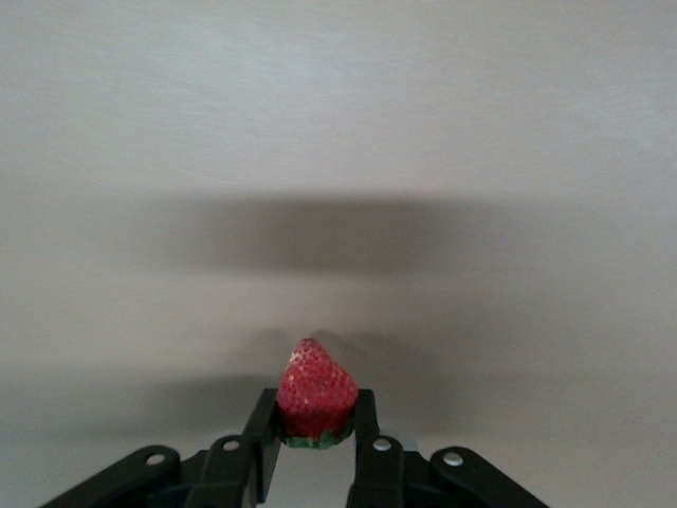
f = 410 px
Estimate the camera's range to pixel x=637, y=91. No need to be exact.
0.15 m

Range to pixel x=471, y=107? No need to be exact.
0.15 m

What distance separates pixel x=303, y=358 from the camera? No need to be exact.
0.15 m

